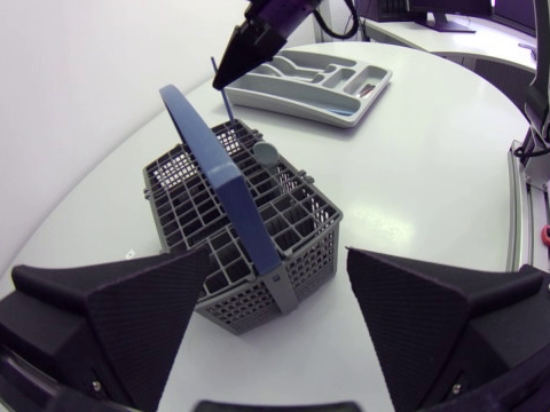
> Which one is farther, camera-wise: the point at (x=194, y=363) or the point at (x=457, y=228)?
the point at (x=457, y=228)
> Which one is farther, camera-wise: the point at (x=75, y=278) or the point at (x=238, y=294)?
the point at (x=238, y=294)
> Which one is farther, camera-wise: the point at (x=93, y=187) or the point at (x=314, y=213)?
the point at (x=93, y=187)
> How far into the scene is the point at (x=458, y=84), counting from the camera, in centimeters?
52.7 cm
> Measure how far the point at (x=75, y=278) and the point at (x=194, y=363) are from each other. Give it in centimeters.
27.6 cm
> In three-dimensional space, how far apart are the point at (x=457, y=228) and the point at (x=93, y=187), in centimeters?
74.1 cm
